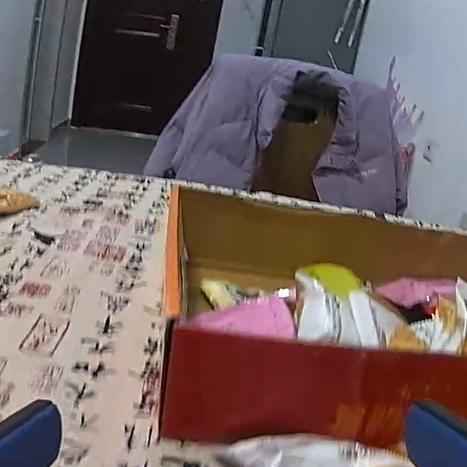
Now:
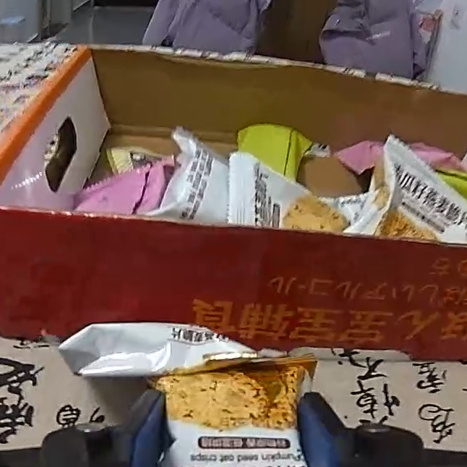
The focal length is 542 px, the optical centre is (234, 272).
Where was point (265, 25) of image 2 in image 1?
[262, 161]
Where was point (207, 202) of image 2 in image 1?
[344, 330]
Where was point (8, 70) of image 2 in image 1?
[61, 191]
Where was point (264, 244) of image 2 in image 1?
[401, 361]
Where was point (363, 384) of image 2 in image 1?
out of view
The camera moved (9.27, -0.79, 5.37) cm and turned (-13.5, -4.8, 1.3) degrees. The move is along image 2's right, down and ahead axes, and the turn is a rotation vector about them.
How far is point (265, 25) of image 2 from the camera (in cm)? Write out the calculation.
In image 1: (262, 161)
Lens distortion: too large to triangulate
Depth by eye ≈ 111.7 cm
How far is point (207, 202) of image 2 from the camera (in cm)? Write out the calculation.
In image 1: (344, 330)
Lens distortion: small
With the camera's turn undone = (344, 330) rotated by (13.5, 4.8, -1.3) degrees = (393, 198)
Parallax in x = 393 - 207 = 186 px
Pixels from centre = 393 - 234 = 159 px
Depth = (focal length · move right - pixels from centre · move ahead) / parallax = (542 · 9.27 - 159 · 5.37) / 186 = (5024.34 - 853.83) / 186 = 4170.51 / 186 = 22.4 cm
